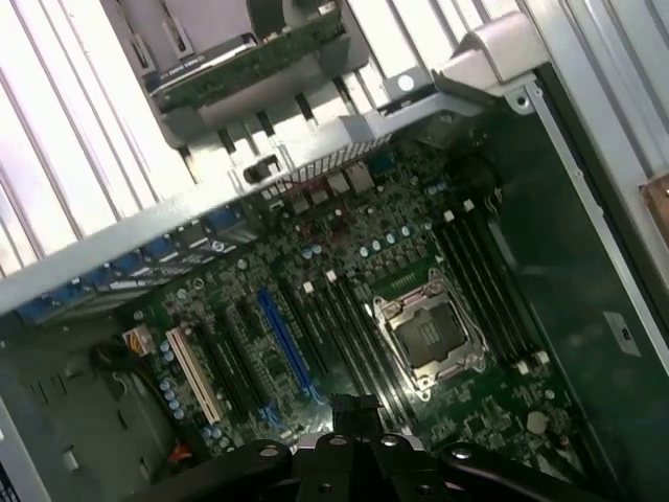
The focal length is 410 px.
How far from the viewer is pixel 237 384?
0.359 m

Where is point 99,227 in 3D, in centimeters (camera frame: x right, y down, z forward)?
(-21.6, -2.6, 37.7)

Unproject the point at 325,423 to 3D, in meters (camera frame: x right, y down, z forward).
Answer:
(-0.007, 0.147, 0.360)

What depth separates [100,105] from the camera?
1.258ft

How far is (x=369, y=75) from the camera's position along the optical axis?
39.6cm

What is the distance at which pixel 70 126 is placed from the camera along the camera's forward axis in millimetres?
381

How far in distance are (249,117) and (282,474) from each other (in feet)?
1.150

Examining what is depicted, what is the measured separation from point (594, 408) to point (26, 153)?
0.556 metres

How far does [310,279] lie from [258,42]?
19.4 centimetres

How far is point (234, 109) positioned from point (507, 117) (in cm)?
24.0

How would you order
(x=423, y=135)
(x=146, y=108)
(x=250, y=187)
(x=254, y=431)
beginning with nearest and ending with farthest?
(x=250, y=187) → (x=423, y=135) → (x=254, y=431) → (x=146, y=108)

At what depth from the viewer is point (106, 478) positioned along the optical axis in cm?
25.5

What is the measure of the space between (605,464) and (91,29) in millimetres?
625

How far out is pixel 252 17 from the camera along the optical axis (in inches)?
14.10

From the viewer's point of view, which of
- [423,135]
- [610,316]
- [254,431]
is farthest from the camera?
[254,431]

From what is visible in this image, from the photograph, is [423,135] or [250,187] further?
[423,135]

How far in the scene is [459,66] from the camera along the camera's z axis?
0.746ft

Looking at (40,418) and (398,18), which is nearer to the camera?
(40,418)

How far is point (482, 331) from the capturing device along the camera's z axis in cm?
36.9

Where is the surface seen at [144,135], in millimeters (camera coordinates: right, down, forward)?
(-177, -113, 384)

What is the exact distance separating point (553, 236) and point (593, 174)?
0.220 ft

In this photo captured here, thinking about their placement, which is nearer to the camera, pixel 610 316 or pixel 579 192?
pixel 579 192

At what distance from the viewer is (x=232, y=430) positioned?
35.8cm
